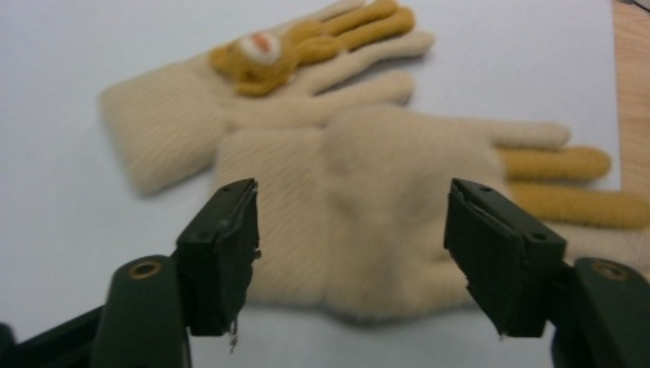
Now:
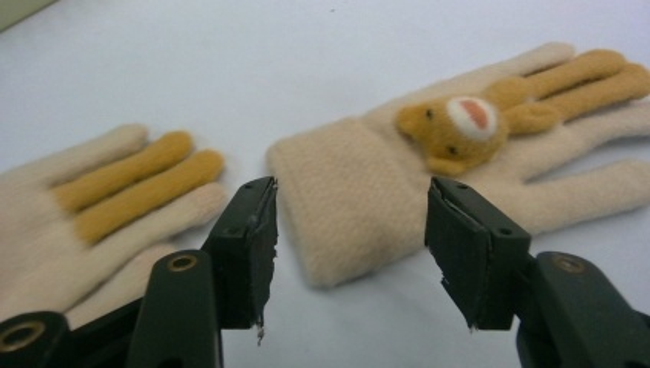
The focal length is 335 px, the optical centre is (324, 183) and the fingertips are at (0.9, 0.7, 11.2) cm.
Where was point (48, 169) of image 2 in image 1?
out of view
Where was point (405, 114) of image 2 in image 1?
[215, 54]
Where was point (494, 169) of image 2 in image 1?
[290, 89]
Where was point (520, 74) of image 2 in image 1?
[319, 19]
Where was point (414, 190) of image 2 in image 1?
[217, 107]
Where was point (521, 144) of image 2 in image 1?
[312, 68]
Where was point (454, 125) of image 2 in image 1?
[244, 53]
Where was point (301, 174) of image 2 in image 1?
[124, 106]
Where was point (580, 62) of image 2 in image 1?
[365, 8]
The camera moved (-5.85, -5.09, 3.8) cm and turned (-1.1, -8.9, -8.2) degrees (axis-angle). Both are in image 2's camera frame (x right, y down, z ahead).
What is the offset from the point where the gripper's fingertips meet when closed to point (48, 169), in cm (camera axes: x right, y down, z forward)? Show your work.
Match in image 1: out of view, so can't triangulate
Depth by eye ≈ 16.3 cm
Right of the camera ≈ -13.6 cm
Down from the camera ≈ -0.7 cm
Offset = (right, down, depth) − fingertips = (-13.6, -0.7, 16.3) − (0.9, 0.7, 11.2) = (-14.5, -1.4, 5.1) cm
Between the fingers? no
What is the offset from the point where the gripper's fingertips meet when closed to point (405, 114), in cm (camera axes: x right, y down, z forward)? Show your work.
Match in image 1: (215, 54)
Lens distortion: small
Without the rotation = (215, 54) rotated by (1.1, 8.9, 8.2) degrees = (289, 41)
Disparity in x = 289 − 405 = -116 px
Pixels from centre = 289 − 324 = -35 px
Depth = (focal length × move right − pixels from centre × move ahead) ÷ disparity = (335 × (-5.85) − (-35) × 3.8) ÷ (-116) = (-1959.75 − (-133)) ÷ (-116) = -1826.75 ÷ (-116) = 15.7 cm
Right of the camera = (x − centre x) × depth ÷ focal length = (405 − 324) × 15.7 ÷ 335 = 3.8 cm
Down from the camera = (y − centre y) × depth ÷ focal length = (114 − 183) × 15.7 ÷ 335 = -3.2 cm
Offset = (right, down, depth) − fingertips = (3.8, -3.2, 15.7) − (0.9, 0.7, 11.2) = (2.9, -3.9, 4.5) cm
Between the fingers? no
